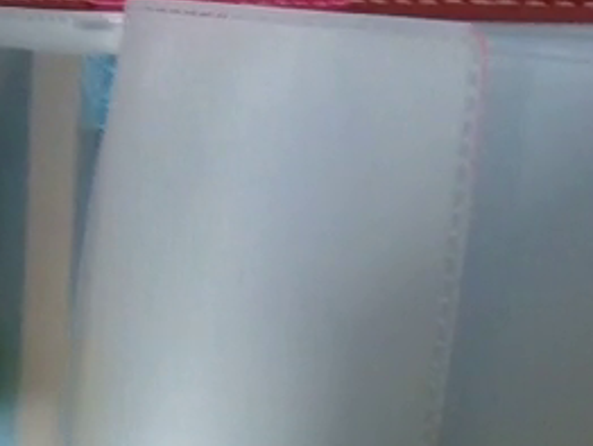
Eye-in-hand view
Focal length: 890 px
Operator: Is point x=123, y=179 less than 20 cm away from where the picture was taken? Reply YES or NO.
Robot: YES
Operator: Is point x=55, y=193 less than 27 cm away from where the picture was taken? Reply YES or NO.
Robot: YES
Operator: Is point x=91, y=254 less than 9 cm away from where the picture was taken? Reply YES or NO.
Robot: NO
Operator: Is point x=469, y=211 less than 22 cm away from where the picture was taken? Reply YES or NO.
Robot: YES
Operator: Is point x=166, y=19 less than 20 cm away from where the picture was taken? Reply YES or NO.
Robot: YES
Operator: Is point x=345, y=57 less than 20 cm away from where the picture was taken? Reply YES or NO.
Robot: YES
